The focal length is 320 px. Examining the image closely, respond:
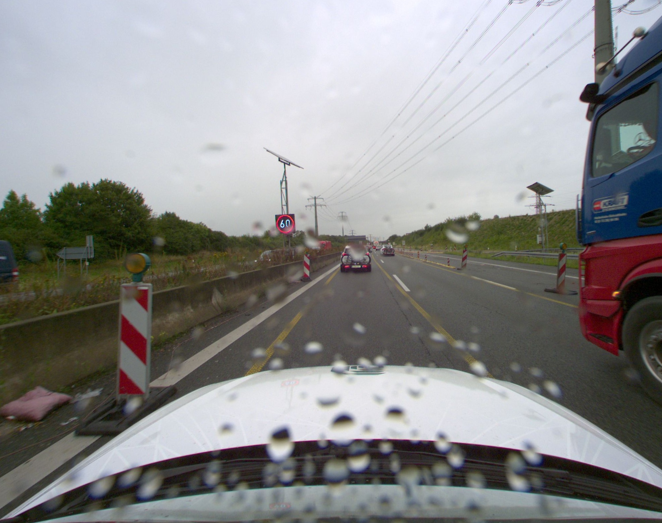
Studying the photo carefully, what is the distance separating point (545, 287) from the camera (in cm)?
1058

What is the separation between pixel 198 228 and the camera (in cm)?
6338

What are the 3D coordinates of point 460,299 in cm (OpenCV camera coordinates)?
(360, 102, 872)

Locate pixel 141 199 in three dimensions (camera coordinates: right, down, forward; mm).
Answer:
(-28790, -9559, 51254)

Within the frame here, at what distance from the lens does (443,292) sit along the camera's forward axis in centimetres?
997

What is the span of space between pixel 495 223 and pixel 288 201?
183ft

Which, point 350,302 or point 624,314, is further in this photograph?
point 350,302

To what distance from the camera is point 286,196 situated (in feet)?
63.9

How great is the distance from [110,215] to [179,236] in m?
10.7

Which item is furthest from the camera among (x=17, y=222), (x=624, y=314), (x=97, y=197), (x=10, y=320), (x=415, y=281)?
(x=97, y=197)

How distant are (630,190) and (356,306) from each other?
19.3 ft

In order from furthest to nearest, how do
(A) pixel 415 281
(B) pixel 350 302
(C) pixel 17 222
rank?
(C) pixel 17 222 → (A) pixel 415 281 → (B) pixel 350 302

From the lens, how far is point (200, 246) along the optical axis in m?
61.8

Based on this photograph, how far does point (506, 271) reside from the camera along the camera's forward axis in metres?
16.3

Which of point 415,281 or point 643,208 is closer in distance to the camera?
point 643,208

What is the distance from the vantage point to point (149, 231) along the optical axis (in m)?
50.3

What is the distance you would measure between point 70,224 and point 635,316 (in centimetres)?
5519

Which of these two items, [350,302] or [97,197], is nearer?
[350,302]

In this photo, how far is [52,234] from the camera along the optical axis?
136ft

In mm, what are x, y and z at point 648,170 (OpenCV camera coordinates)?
(3006, -848, 2789)

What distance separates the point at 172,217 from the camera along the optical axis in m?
60.5

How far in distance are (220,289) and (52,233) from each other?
46.0 metres

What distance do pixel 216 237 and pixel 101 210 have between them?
2158 cm
